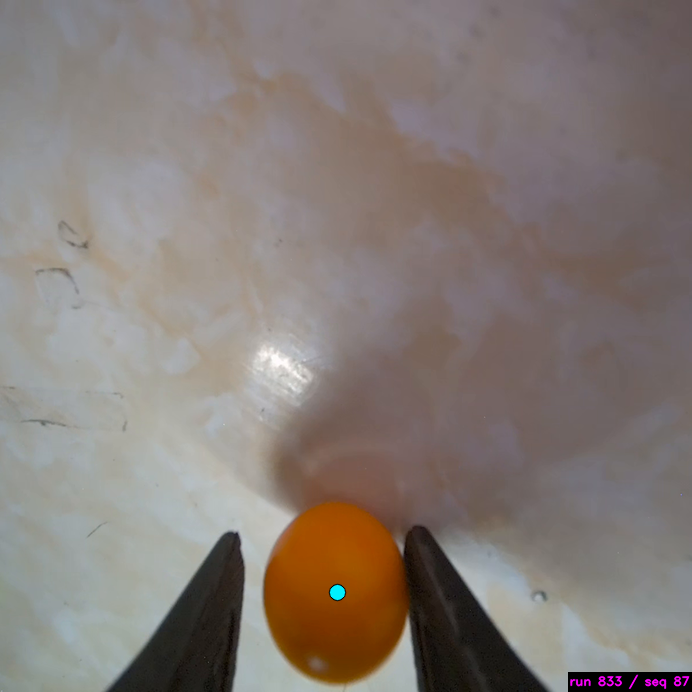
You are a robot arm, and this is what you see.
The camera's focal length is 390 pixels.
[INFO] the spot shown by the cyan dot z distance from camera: 79 millimeters.
